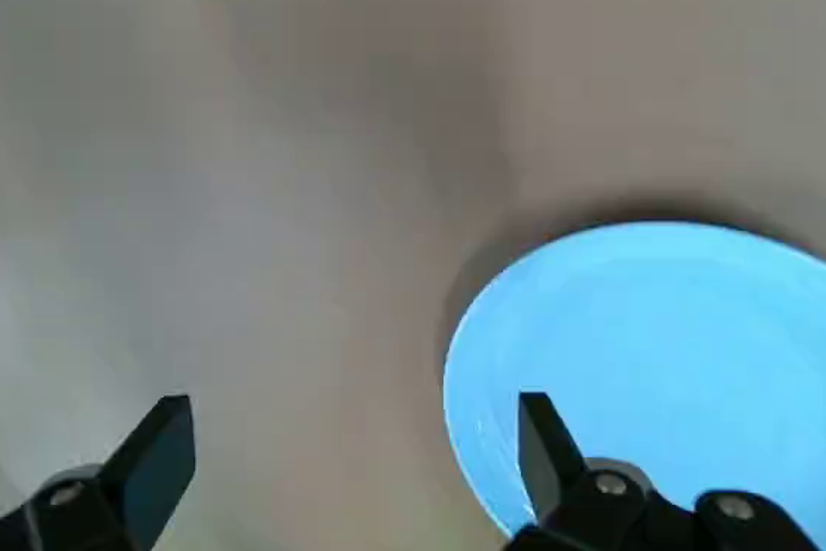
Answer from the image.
The gripper must shift which way to line up with the blue plate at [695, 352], left or right? right
How far should I advance the hand so its fingertips are level with the blue plate? Measure in centimeters. 8.6
